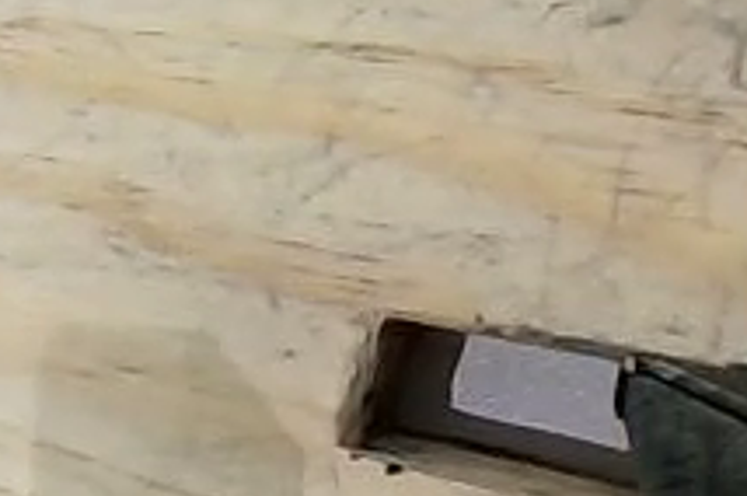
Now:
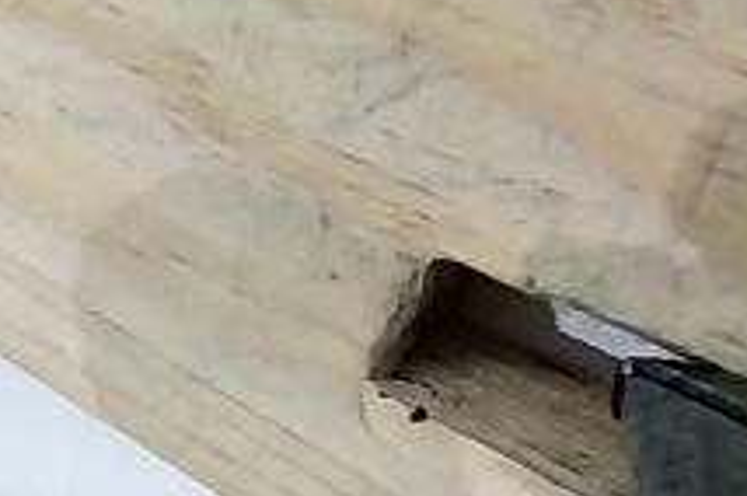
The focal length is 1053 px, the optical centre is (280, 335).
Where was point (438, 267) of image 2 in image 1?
moved
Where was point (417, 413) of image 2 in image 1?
moved
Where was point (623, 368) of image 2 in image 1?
on the gripper
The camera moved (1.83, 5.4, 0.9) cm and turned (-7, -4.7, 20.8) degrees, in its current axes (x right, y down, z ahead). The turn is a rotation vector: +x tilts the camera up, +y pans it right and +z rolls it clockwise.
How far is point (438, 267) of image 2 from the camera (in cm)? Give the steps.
Same point in image 1: it moved, so can't triangulate
Depth ≈ 10.2 cm
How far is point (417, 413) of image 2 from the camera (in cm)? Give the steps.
Same point in image 1: it moved, so can't triangulate
Depth ≈ 10.3 cm
